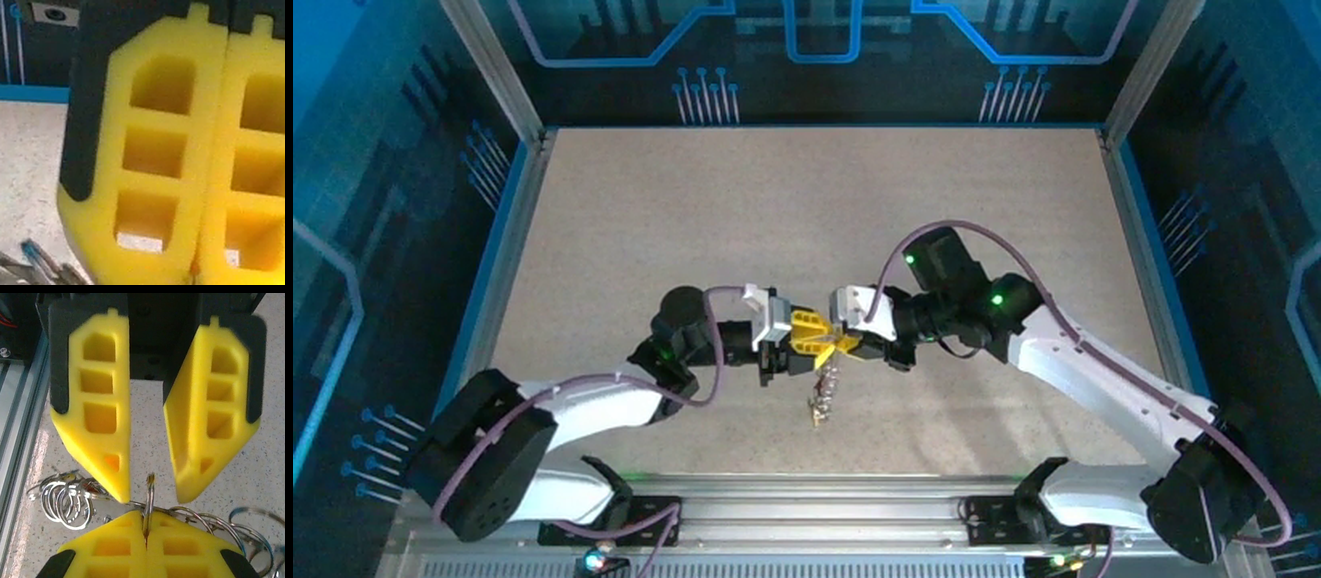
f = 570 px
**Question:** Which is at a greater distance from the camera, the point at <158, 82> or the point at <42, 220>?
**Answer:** the point at <42, 220>

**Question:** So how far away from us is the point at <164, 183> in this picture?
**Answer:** 9.9 cm

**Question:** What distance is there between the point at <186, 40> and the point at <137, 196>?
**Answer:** 2.9 cm

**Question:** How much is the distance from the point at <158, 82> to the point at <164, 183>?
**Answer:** 1.9 cm

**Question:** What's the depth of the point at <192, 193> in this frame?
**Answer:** 9.8 cm

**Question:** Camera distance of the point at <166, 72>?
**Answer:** 10.2 cm

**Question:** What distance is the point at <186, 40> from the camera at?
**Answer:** 10.0 cm

